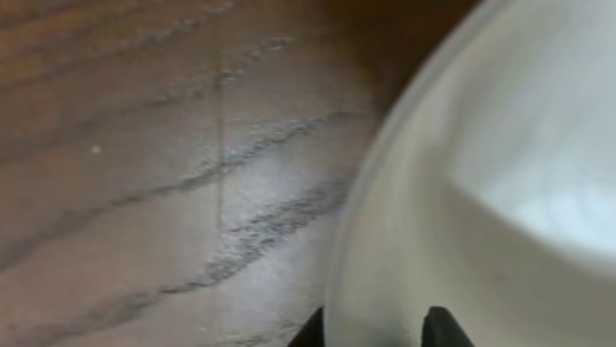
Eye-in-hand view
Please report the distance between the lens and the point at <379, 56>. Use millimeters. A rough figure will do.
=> 101
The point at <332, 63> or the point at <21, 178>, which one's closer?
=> point at <332, 63>
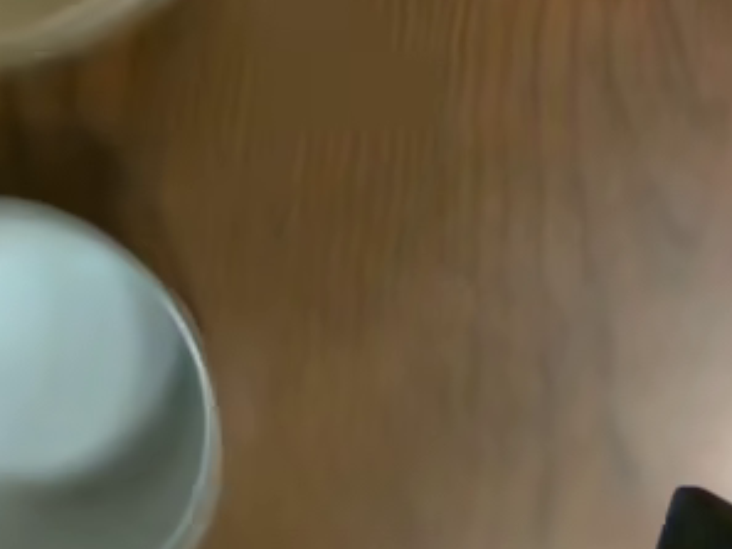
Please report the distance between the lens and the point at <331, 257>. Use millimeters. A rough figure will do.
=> 249
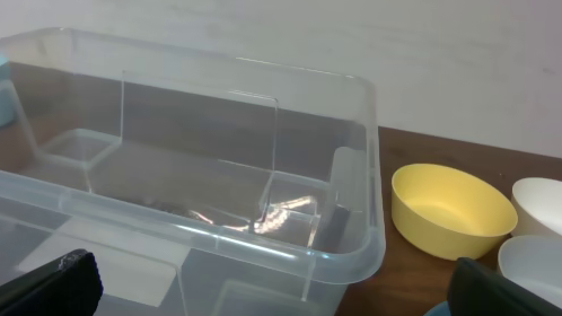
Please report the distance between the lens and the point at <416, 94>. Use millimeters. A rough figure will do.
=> 541
